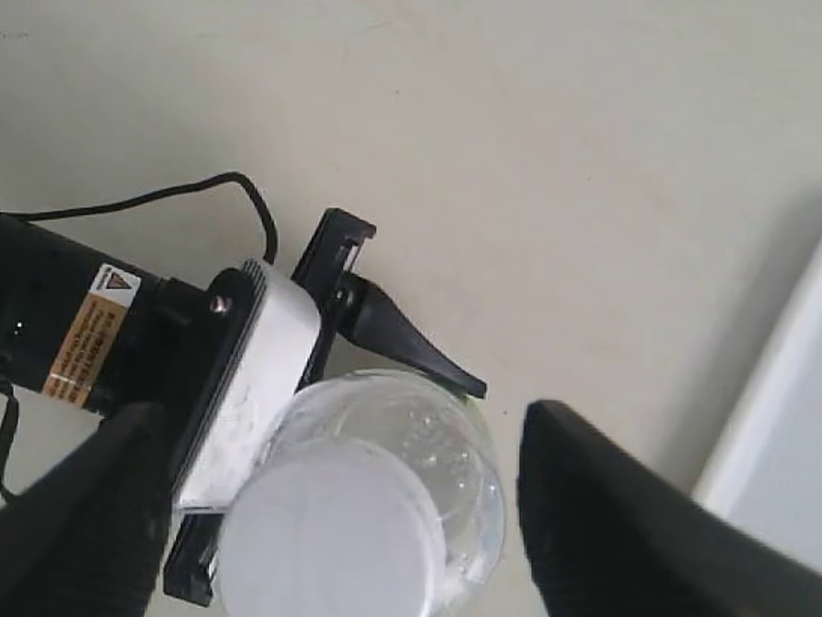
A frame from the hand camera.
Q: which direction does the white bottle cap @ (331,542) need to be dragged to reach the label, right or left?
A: left
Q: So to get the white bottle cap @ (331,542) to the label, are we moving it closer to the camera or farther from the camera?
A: farther
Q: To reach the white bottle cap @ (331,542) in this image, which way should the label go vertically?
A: down
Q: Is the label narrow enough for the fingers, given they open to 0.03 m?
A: yes
